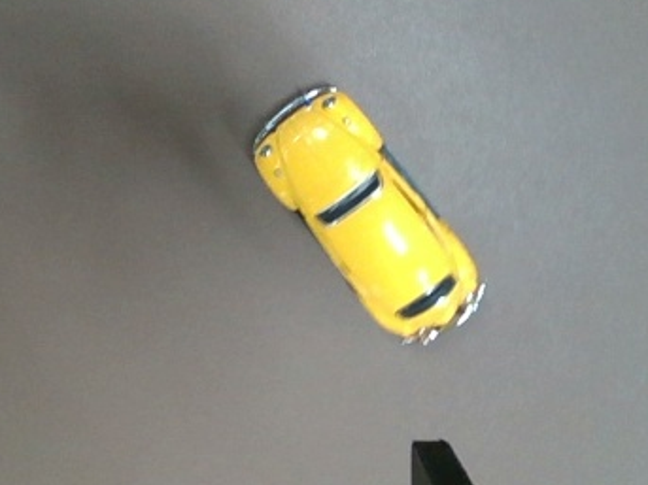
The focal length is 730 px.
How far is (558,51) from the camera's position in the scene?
0.931 ft

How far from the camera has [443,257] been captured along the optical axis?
267mm

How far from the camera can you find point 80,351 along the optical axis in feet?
1.016

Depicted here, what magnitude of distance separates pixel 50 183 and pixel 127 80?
54mm

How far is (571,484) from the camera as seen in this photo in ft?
1.079

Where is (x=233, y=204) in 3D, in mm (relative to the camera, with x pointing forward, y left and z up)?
(296, 37, 16)

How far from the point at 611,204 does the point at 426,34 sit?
9.9 cm

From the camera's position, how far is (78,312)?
0.305 meters

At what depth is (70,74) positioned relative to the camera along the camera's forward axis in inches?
11.04

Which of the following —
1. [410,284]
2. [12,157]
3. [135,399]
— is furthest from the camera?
[135,399]

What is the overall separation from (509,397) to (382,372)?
53 mm

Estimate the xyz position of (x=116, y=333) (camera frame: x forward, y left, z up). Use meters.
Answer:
(0.308, 0.089, -0.039)

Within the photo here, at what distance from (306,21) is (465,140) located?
0.078 meters

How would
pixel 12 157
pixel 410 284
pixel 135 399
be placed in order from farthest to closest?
pixel 135 399
pixel 12 157
pixel 410 284

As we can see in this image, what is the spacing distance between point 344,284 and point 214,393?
7.4cm

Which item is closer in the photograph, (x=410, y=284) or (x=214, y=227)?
(x=410, y=284)

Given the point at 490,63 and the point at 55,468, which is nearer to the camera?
the point at 490,63

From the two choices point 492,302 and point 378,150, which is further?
point 492,302

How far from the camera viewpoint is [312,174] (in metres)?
0.258

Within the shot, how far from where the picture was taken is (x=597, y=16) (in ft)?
0.920

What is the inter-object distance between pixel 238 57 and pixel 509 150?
4.40 inches

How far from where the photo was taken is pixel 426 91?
286 millimetres

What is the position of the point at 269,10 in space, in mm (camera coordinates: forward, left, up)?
(277, 21, 90)
